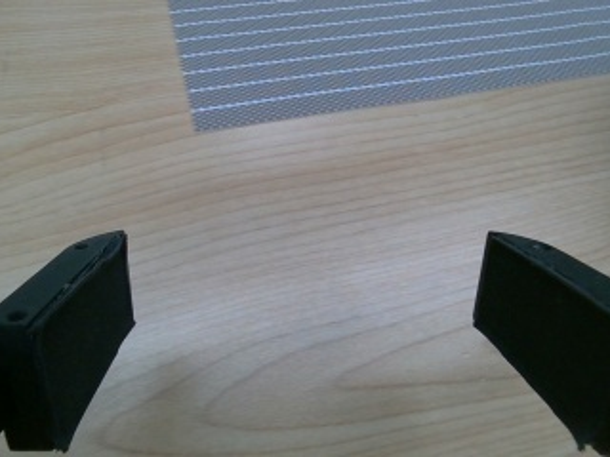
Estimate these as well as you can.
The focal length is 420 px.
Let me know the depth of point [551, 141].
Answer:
~19.0 cm
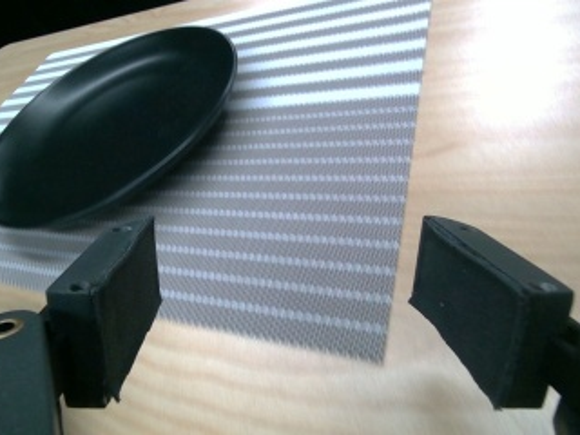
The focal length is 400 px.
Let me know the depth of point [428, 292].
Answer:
~10.0 cm
